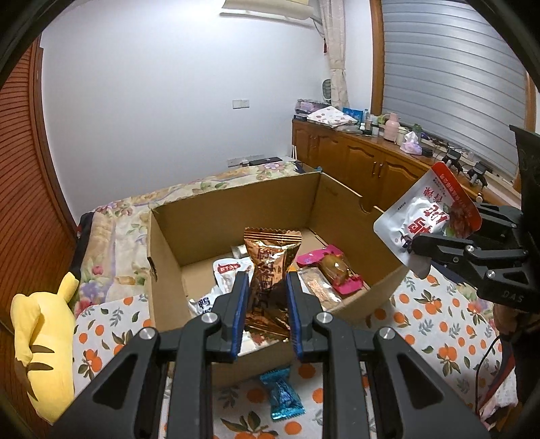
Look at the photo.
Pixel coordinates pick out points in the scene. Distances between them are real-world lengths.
straight-line distance the point at (215, 101) to the point at (232, 69) ... 0.36m
the point at (332, 123) camera depth ... 1.53m
distance from camera to the point at (109, 289) ... 0.51m
the point at (258, 376) camera distance ... 0.20m
camera range to the point at (232, 69) ... 1.50m
